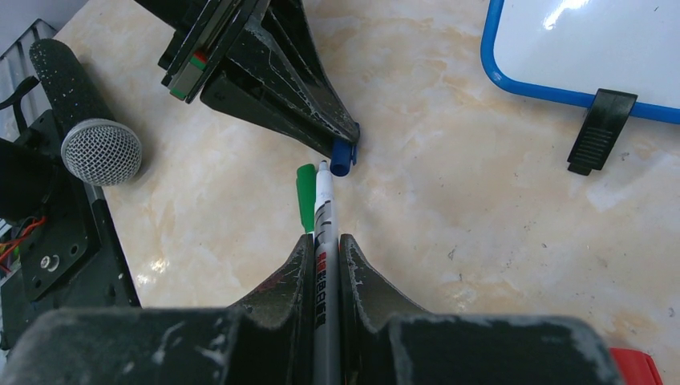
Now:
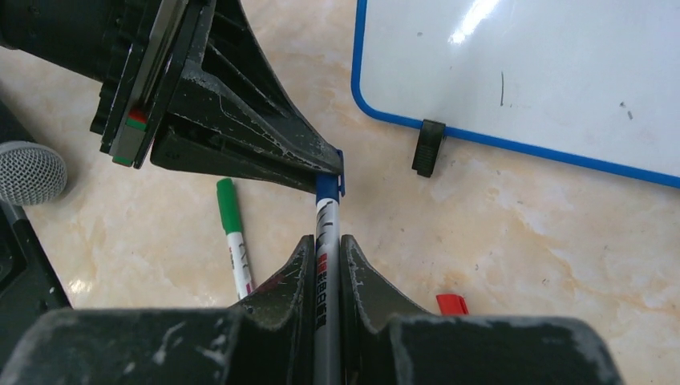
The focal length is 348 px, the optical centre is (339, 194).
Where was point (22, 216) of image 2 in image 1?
[100, 196]
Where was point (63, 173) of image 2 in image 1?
[138, 153]
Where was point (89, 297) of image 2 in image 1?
[154, 289]
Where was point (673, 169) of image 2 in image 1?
out of view
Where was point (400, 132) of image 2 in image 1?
[541, 113]
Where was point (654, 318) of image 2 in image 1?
out of view
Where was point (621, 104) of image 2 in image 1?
out of view
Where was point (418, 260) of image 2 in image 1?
[570, 290]
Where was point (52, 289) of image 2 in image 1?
[121, 276]
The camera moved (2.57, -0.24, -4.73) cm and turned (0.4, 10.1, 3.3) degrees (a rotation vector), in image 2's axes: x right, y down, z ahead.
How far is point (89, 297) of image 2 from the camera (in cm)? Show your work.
Same point in image 1: (154, 289)
Lens distortion: small
With the camera's turn undone = (154, 289) rotated by (-0.4, -10.1, -3.3) degrees = (73, 317)
Disparity in y = 317 - 297 = 20 px
Pixels from centre = 317 - 194 = 123 px
Depth = (focal length * move down - pixels from centre * move ahead) / disparity = (348 * (-0.24) - 123 * (-4.73)) / 20 = (-83.52 - (-581.79)) / 20 = 498.27 / 20 = 24.9 cm
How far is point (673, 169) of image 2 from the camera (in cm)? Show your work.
Same point in image 1: out of view, so can't triangulate
Estimated depth: about 16.7 cm
